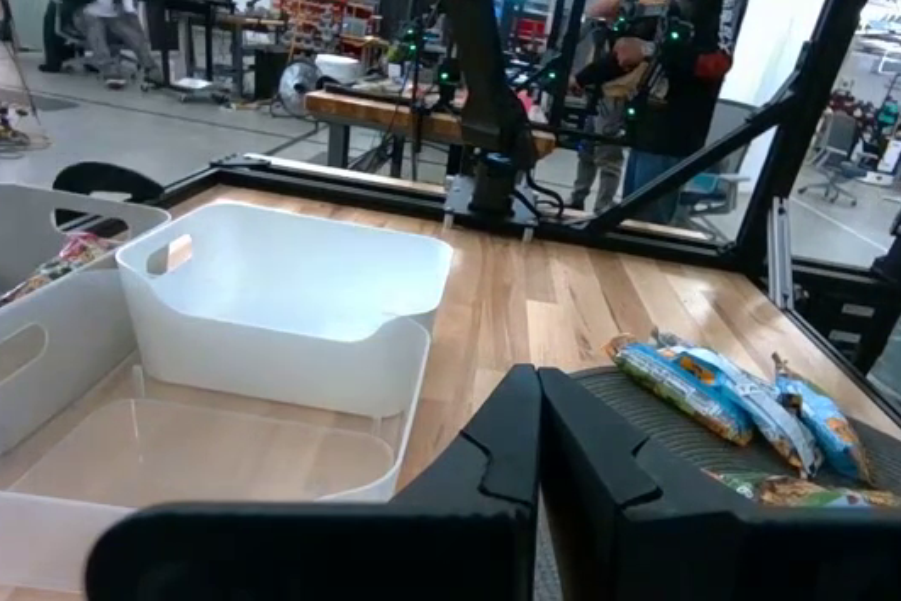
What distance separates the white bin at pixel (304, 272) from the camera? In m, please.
Approximately 0.45 meters.

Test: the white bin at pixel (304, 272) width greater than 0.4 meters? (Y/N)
N

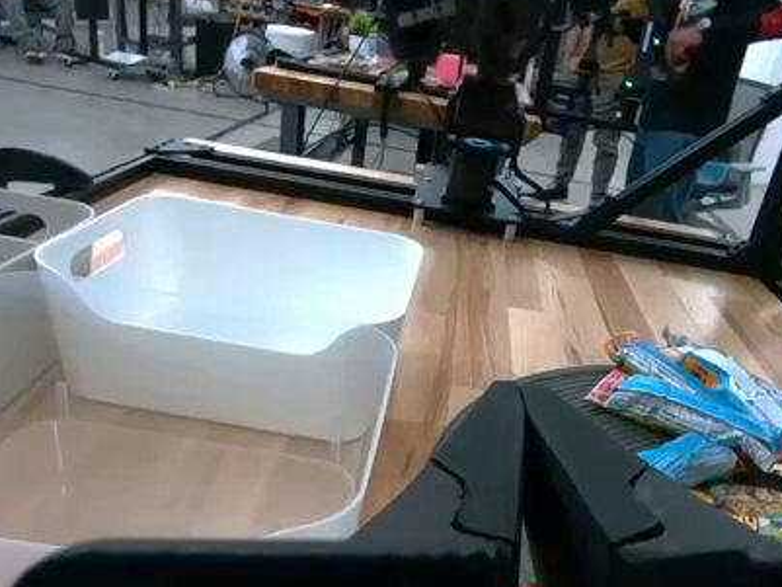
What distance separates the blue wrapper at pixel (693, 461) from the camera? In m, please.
Approximately 0.37 meters.

